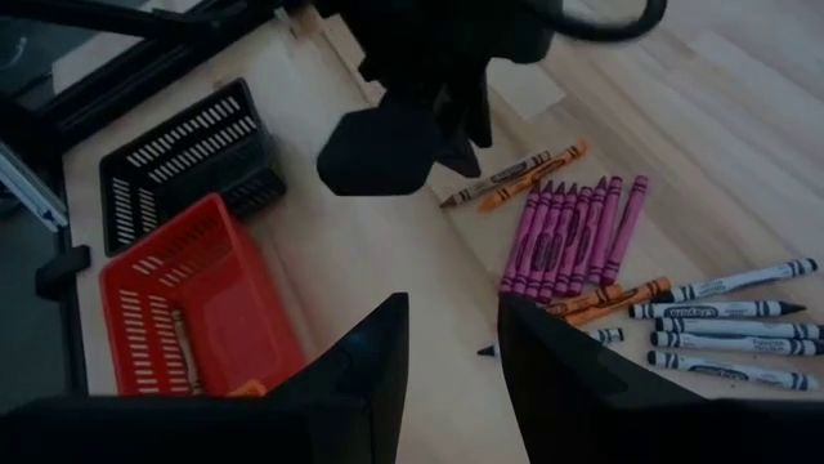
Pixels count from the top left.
Input: Is the part of the red basket located at (193, 271) lost if only the right half of the frame is kept?
Output: yes
Input: A person facing toward the camera: which side of the orange crayon located at (580, 148) is the grey-white crayon located at (793, 380) on for them, left or right?
Output: left
Input: Would pushing the orange crayon located at (580, 148) to the right, as seen from the camera, move it toward the grey-white crayon located at (793, 380)?
Output: yes
